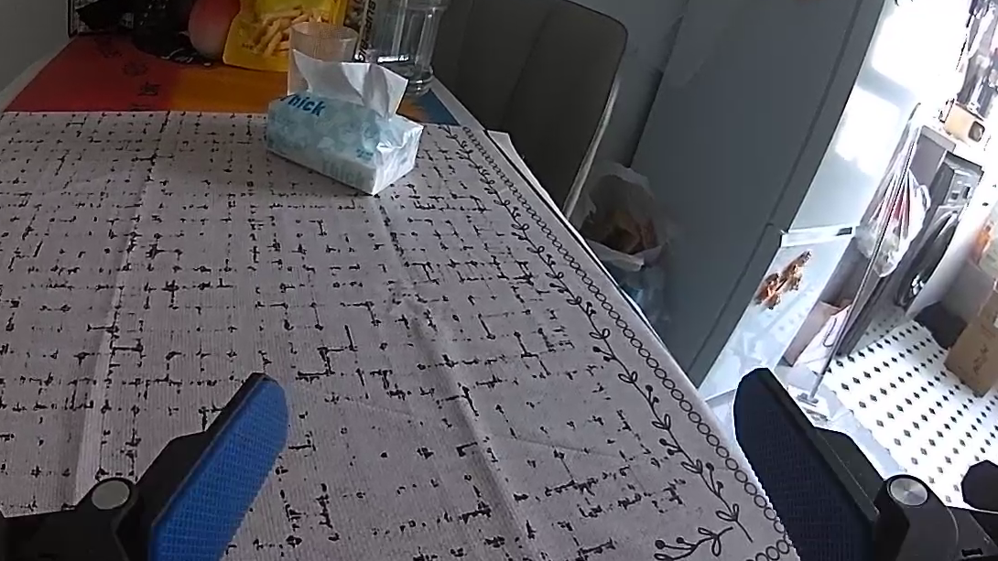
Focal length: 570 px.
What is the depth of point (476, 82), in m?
1.116
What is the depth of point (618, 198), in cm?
147.5
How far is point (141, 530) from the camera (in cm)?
6.1
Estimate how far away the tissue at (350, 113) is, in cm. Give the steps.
Physical span ≈ 11.7 cm
Edge pixels: (324, 174), (373, 64)
Span in the image = √((373 − 324)² + (174 − 64)²) = 120 px
Depth = focal length × physical span ÷ span in the image = 570 × 11.7 ÷ 120 = 55.6 cm
